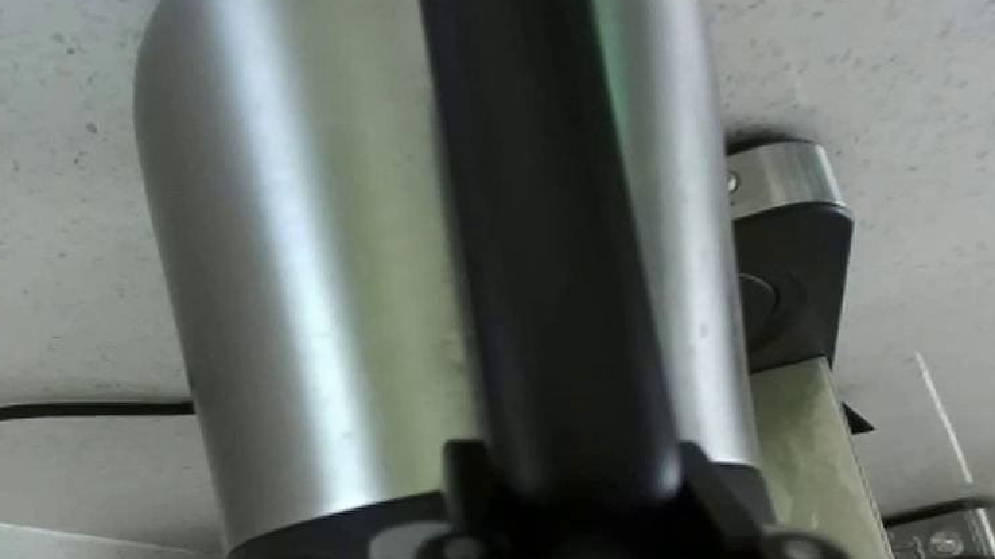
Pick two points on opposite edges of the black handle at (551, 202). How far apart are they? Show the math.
Physical span ≈ 2.9 cm
Edge pixels: (451, 222), (627, 188)
Span in the image = sqrt((627 - 451)^2 + (222 - 188)^2) = 179 px
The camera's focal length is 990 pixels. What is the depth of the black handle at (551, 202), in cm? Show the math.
Depth = focal length * physical span / span in the image = 990 * 2.9 / 179 = 16.0 cm
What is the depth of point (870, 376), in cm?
64.4
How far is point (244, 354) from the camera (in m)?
0.205
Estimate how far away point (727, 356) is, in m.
0.204
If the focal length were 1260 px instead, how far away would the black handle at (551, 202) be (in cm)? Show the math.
Depth = focal length * physical span / span in the image = 1260 * 2.9 / 179 = 20.4 cm
